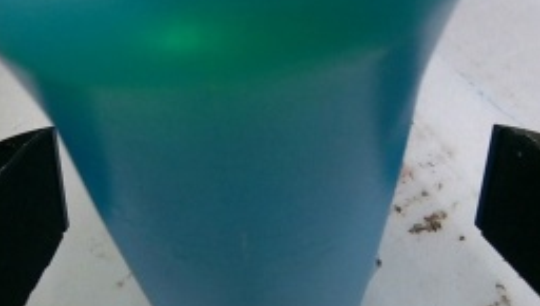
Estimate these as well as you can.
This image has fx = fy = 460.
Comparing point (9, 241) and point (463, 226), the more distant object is point (463, 226).
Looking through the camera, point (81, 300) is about 17 cm away.
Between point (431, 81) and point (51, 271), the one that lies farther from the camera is point (431, 81).
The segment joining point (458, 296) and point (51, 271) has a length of 15 cm.
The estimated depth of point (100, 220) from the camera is 19 cm.
